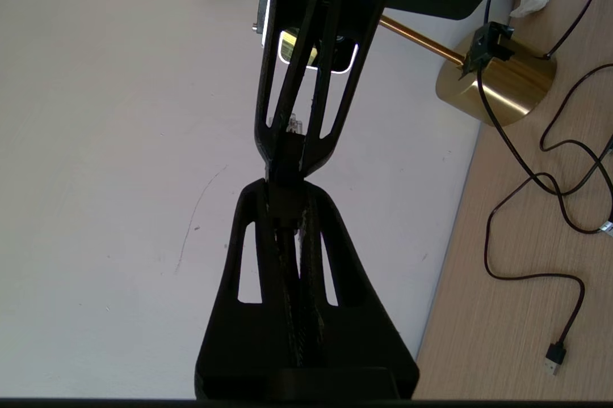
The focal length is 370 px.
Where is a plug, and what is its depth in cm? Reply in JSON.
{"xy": [555, 353], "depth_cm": 36.8}
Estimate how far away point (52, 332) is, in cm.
44.2
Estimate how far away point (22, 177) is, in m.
0.45
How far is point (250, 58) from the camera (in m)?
0.54
